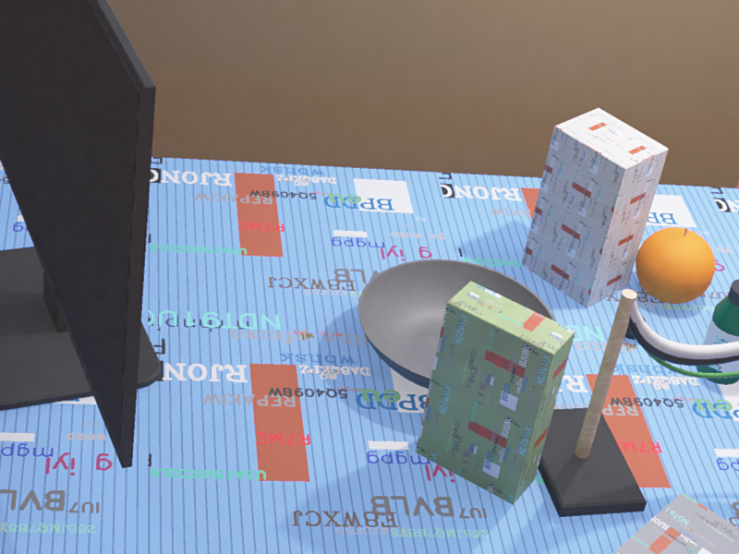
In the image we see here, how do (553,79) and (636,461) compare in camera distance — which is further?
(553,79)

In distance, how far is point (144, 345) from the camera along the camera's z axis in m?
1.39

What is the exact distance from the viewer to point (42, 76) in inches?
49.28

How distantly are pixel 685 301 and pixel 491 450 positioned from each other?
0.36 meters

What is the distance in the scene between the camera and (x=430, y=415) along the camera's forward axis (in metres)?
1.31

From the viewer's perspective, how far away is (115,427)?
1.17 metres

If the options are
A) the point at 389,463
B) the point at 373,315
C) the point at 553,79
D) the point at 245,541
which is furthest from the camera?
the point at 553,79

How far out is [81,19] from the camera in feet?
3.62

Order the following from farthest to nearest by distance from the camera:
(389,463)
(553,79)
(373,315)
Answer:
(553,79)
(373,315)
(389,463)

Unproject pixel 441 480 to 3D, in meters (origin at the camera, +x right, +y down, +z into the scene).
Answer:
(0.062, 0.175, 1.314)

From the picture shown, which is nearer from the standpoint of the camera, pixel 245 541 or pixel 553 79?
pixel 245 541

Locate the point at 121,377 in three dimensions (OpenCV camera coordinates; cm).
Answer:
(-18.4, 7.4, 113.3)

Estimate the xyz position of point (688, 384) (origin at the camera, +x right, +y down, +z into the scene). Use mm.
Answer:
(307, 104, 1469)

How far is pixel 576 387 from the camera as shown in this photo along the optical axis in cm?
144.2

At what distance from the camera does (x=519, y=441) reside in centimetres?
126.4

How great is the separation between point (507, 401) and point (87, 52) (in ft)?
1.44

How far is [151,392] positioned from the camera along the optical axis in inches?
53.27

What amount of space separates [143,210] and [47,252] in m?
0.32

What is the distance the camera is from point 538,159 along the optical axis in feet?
6.16

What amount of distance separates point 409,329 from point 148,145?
0.52 metres

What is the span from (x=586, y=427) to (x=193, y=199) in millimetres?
515

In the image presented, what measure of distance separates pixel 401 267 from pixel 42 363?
35.6 centimetres
